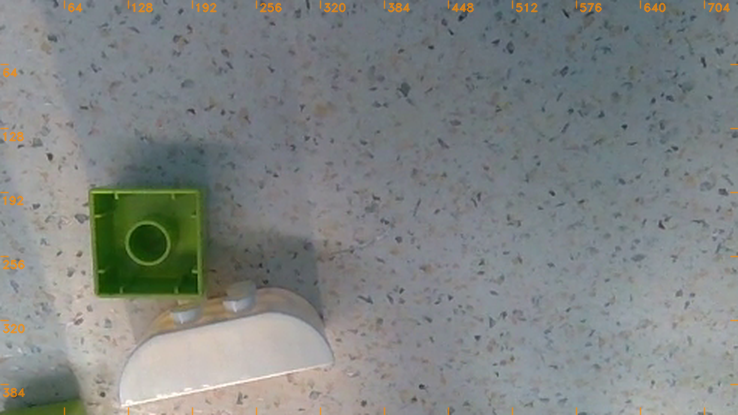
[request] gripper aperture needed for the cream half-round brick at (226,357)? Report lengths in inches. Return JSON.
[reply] {"result_in": 1.1}
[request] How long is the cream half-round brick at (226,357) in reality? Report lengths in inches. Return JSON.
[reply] {"result_in": 2.3}
